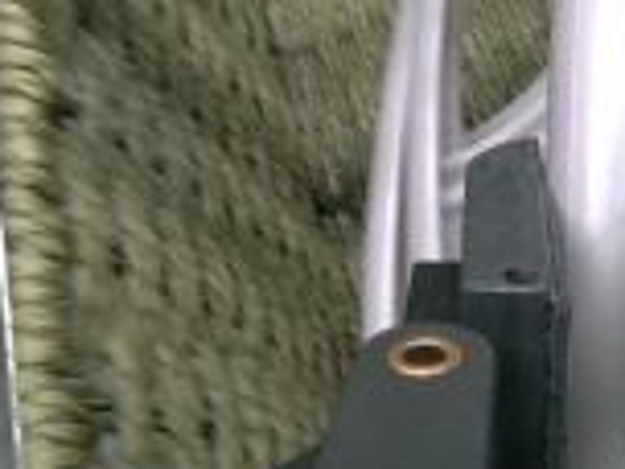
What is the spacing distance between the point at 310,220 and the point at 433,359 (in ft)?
0.542

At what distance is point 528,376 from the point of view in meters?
0.078

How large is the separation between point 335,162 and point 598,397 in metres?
0.170

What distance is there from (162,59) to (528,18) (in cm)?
10.2

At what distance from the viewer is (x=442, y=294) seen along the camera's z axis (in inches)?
3.55

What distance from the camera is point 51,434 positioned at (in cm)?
13.1

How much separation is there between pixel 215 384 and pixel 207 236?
0.032m

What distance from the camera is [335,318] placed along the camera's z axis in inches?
8.97

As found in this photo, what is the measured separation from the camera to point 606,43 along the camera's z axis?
0.086 metres

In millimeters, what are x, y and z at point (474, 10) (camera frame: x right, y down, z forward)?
(46, -64, 246)

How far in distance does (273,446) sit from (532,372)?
108 mm

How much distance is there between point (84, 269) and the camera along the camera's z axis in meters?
0.146

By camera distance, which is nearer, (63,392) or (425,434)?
(425,434)

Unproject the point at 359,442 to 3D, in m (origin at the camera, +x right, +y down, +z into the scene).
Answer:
(0.004, 0.015, 0.065)

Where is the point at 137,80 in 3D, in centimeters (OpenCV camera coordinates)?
(-3.3, -3.0, 18.1)

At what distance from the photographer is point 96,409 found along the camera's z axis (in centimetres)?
13.8

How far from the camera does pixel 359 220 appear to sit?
9.52 inches

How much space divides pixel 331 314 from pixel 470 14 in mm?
93

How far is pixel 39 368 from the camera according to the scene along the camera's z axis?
0.133m
